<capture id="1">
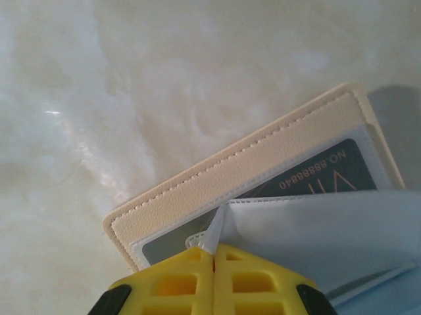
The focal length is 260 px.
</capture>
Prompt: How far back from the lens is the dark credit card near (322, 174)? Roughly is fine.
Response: Roughly 4 in from the viewpoint.

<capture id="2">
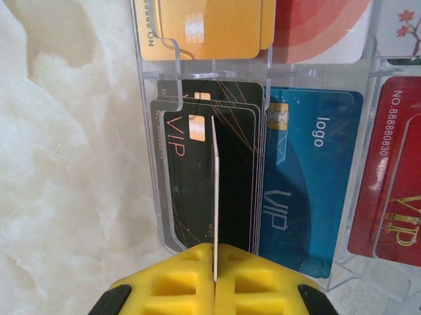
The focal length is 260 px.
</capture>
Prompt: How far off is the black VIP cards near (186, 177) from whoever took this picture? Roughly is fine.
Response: Maybe 5 in.

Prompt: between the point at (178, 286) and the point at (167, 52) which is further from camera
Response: I'd go with the point at (167, 52).

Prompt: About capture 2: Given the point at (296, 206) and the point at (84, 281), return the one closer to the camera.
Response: I'd say the point at (296, 206).

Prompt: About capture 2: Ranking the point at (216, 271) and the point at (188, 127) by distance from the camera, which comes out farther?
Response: My answer is the point at (188, 127).

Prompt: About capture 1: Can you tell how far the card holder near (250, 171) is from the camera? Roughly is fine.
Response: The camera is 4 in from the card holder near (250, 171).

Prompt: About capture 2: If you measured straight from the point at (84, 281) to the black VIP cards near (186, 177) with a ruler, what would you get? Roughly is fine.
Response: Somewhere around 3 in.

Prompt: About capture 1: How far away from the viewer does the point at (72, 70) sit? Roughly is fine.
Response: It's roughly 4 in from the lens.

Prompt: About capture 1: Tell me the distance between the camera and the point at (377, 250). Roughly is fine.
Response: Approximately 4 in.

